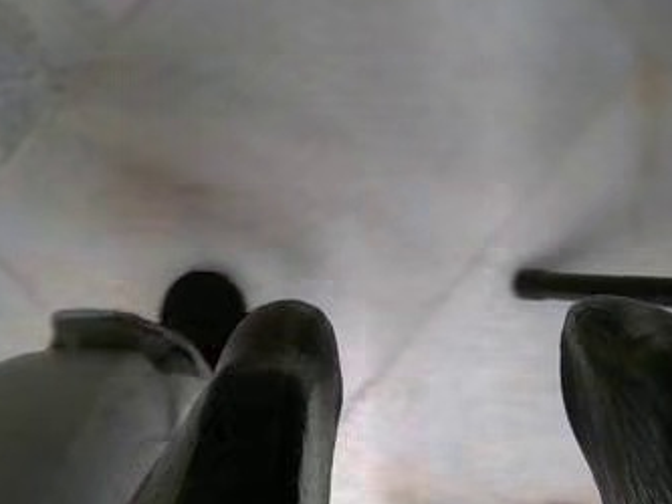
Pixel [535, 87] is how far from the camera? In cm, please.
62.8 centimeters

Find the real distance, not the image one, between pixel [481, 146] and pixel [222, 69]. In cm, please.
20.4 centimeters

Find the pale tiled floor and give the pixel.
[124, 99]

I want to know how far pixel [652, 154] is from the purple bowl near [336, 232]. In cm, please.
I can't tell, because I don't see any purple bowl.

